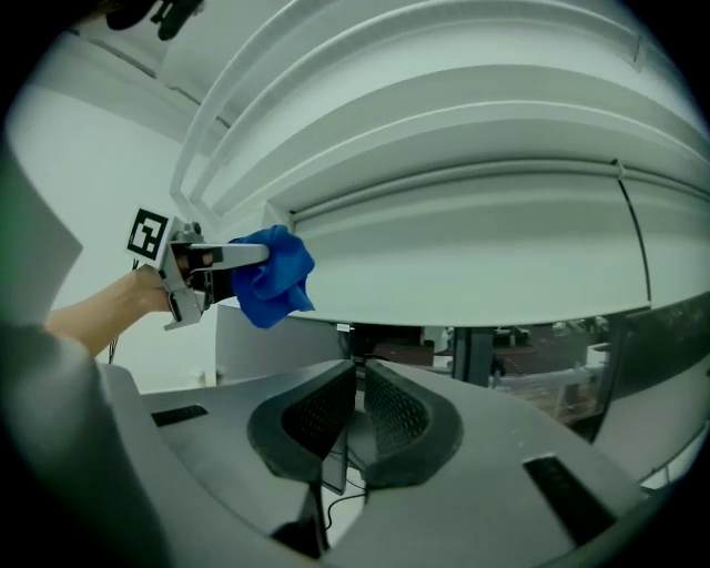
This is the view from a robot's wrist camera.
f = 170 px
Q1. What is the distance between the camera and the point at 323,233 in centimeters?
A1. 85.6

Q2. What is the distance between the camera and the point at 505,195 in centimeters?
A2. 47.1

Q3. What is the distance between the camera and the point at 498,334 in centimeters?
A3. 47.1

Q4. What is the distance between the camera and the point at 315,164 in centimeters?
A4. 67.0

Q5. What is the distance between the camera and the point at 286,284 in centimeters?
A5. 21.9

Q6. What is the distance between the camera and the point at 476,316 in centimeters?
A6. 48.2

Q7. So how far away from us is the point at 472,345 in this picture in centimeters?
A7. 50.0

